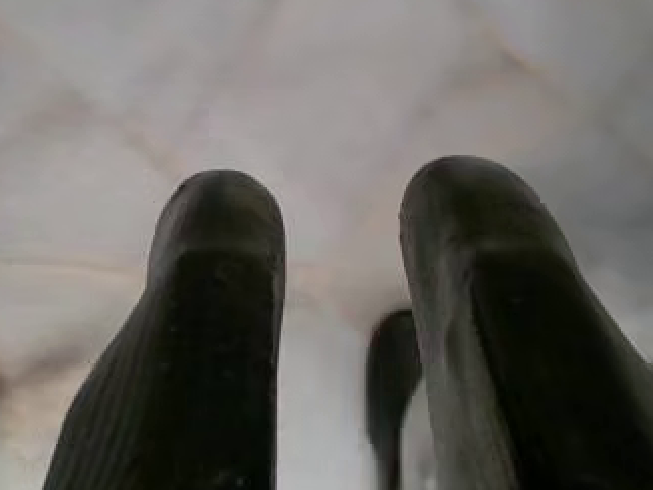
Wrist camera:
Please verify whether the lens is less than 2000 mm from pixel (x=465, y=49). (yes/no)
Yes
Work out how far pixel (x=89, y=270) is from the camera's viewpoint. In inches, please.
25.9 in
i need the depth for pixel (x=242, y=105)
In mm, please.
665 mm
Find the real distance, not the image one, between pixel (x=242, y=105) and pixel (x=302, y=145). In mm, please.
59 mm
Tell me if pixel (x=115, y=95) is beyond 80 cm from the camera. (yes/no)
No
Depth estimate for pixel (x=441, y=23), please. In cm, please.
67.5 cm
